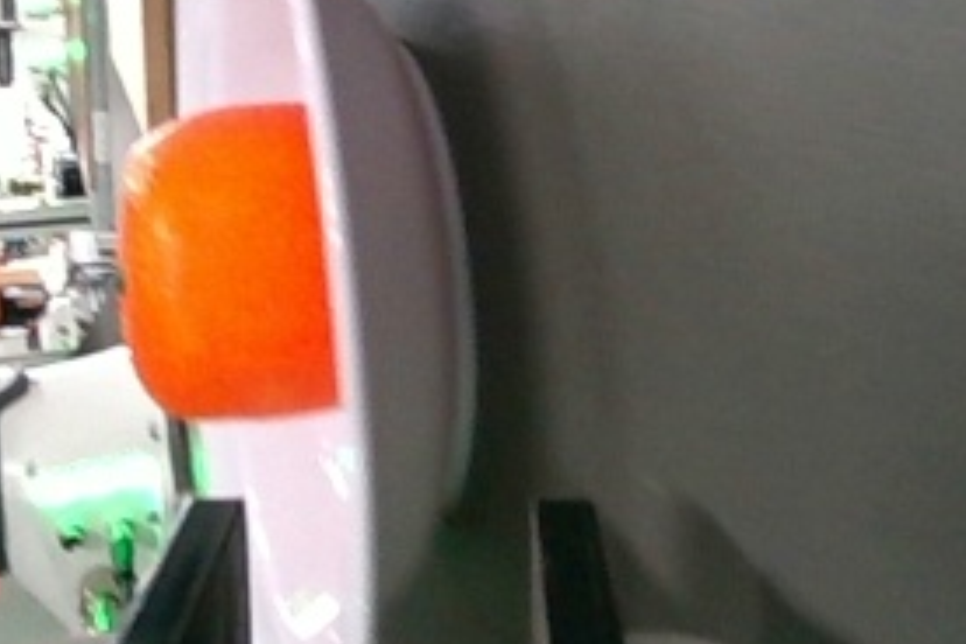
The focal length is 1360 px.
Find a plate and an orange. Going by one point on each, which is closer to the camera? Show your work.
Plate: at (407, 362), depth ≈ 21.4 cm
Orange: at (229, 306), depth ≈ 24.6 cm
Compare the depths: 21.4 < 24.6
Closer to the camera: plate
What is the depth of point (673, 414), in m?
0.173
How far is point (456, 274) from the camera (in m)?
0.238
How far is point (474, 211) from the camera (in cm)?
24.5
